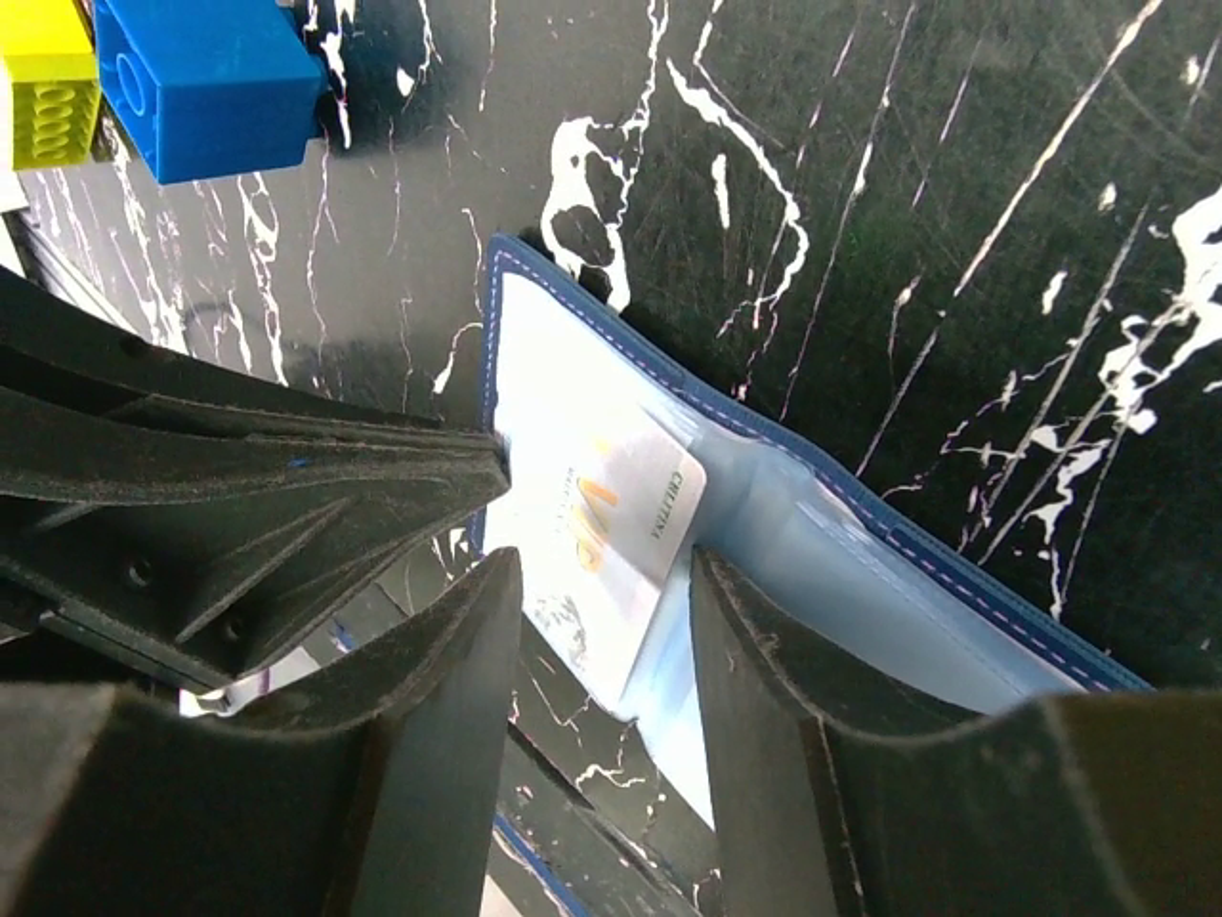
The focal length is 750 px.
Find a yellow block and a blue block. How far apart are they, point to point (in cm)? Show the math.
Yellow block: at (42, 86), depth ≈ 29.1 cm
Blue block: at (203, 79), depth ≈ 16.6 cm
Offset across the image ≈ 14.6 cm
Depth offset = 29.1 − 16.6 = 12.5 cm
Total distance = √(offset across the image² + depth offset²) = √(14.6² + 12.5²) = 19.2 cm
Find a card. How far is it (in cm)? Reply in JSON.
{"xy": [631, 520], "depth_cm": 15.2}
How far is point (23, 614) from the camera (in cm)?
13.0
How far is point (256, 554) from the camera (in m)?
0.164
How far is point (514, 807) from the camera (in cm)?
30.4
